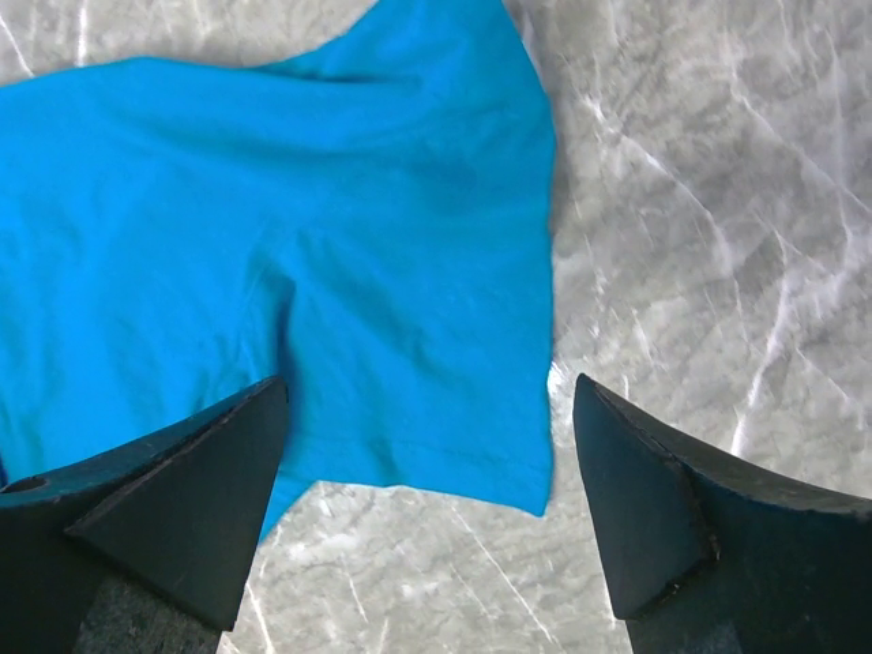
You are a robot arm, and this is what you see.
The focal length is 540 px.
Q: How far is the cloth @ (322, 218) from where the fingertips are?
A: 12.1 centimetres
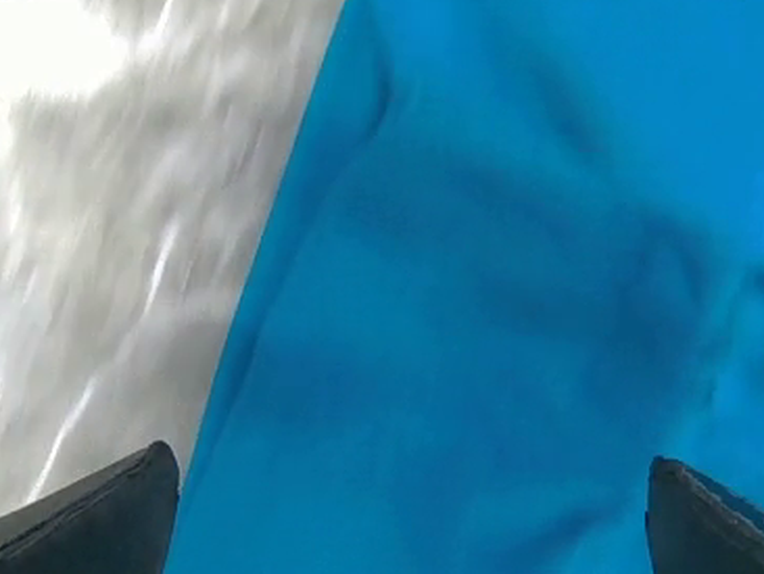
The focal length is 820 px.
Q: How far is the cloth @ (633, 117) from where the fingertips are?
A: 14.6 centimetres
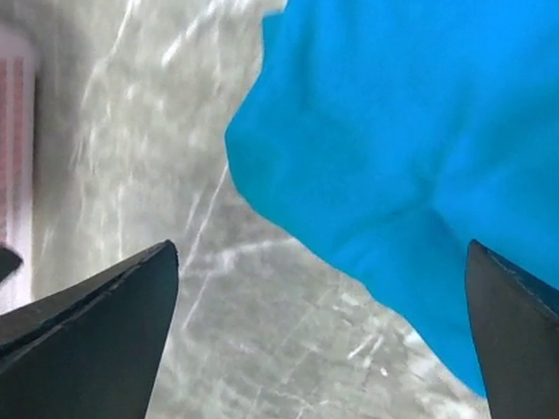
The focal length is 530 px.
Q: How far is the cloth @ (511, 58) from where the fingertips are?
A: 11.3 centimetres
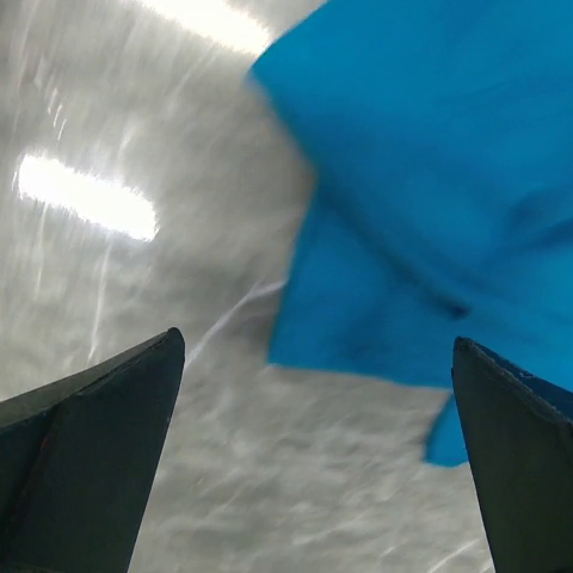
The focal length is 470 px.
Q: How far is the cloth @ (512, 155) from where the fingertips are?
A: 11.3 centimetres
